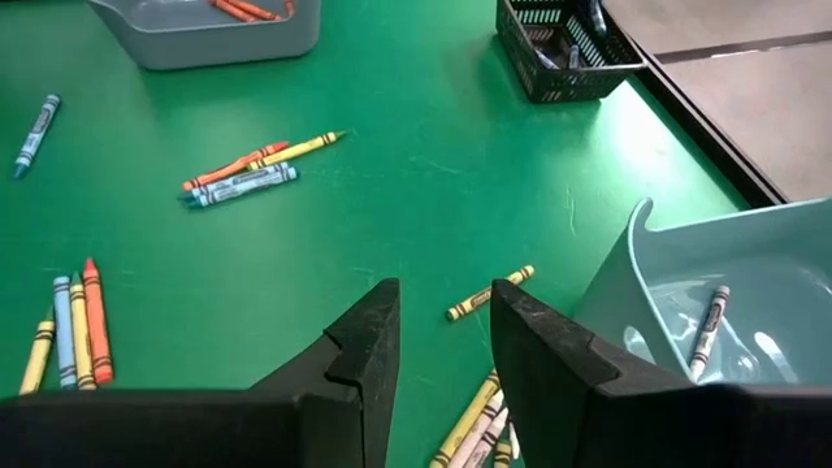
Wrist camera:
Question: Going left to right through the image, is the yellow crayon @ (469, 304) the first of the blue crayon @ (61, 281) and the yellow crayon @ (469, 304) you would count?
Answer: no

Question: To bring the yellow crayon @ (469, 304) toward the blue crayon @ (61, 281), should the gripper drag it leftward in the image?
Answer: yes

